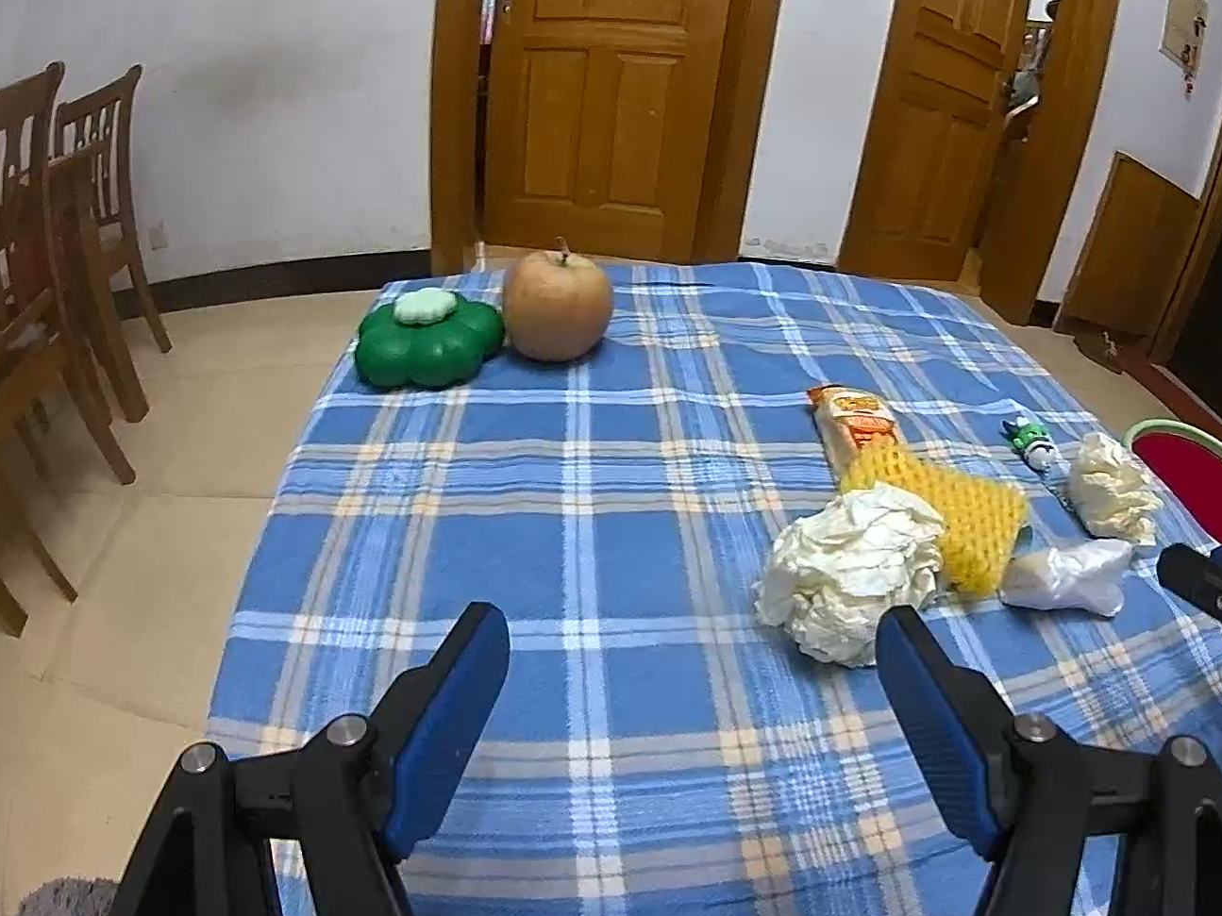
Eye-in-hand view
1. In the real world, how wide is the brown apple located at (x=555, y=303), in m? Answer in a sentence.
The true width of the brown apple located at (x=555, y=303) is 0.064 metres.
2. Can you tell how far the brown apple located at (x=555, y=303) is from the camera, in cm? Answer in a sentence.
In camera coordinates, the brown apple located at (x=555, y=303) has a depth of 30.2 centimetres.
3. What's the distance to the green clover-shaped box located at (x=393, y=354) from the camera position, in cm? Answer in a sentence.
The depth of the green clover-shaped box located at (x=393, y=354) is 28.3 centimetres.
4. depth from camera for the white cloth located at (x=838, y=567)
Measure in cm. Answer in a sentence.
Seen from the camera, the white cloth located at (x=838, y=567) lies at a depth of 17.5 centimetres.
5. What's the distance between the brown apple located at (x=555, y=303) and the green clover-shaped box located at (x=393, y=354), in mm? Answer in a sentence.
The Euclidean distance from the brown apple located at (x=555, y=303) to the green clover-shaped box located at (x=393, y=354) measures 95 millimetres.
